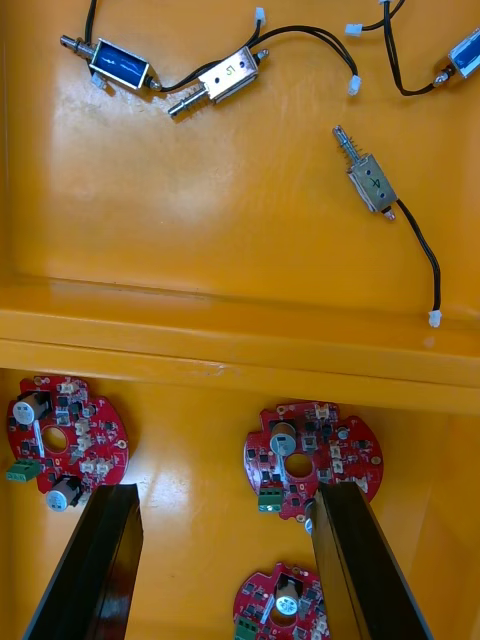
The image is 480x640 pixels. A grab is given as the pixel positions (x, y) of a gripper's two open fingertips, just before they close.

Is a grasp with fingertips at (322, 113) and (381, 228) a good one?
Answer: Yes

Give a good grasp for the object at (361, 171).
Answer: [[331, 188], [386, 148]]

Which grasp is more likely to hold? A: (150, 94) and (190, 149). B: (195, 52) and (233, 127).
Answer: B

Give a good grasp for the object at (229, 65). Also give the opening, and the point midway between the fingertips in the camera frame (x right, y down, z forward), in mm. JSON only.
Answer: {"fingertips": [[194, 61], [230, 121]], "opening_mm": 37, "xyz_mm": [-10, -122, 219]}

